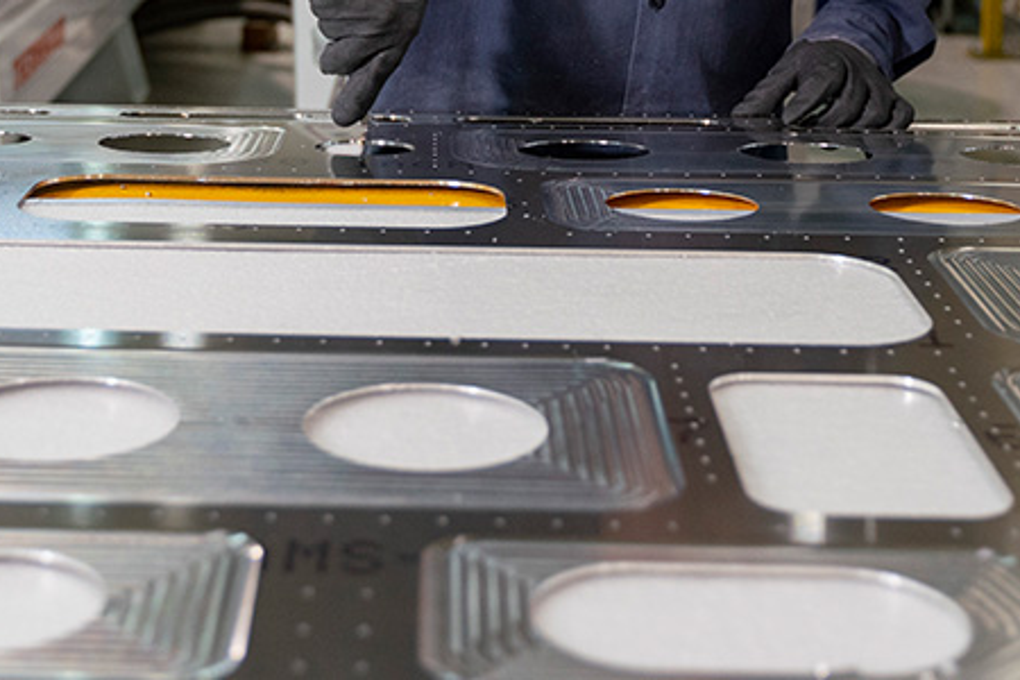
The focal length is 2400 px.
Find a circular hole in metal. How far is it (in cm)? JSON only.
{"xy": [425, 427], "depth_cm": 127.3}
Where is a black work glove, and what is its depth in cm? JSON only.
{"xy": [828, 89], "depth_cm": 183.9}
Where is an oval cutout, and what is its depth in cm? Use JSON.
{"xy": [266, 200], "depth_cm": 167.5}
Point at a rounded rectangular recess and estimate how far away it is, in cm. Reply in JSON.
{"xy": [255, 293], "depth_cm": 146.4}
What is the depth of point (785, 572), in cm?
114.1
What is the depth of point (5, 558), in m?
1.15
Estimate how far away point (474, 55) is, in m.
2.07
